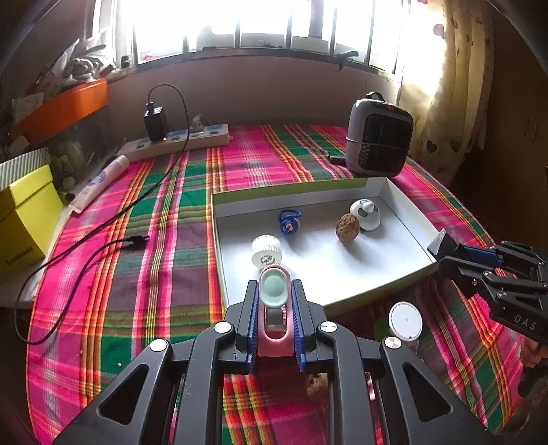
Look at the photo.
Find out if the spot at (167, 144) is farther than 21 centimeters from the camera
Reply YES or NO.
YES
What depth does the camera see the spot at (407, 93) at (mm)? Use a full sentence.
Along the camera's viewing axis, the spot at (407, 93) is 503 millimeters out.
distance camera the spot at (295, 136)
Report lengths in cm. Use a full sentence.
In camera coordinates, the spot at (295, 136) has a depth of 45.2 centimeters.
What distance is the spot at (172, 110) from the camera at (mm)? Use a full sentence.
Measured from the camera, the spot at (172, 110) is 439 millimeters away.
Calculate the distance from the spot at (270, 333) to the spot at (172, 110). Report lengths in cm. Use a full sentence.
From the spot at (270, 333) to the spot at (172, 110) it is 57.0 centimeters.
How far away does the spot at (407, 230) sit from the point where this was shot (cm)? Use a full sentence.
Measured from the camera, the spot at (407, 230) is 24.3 centimeters away.
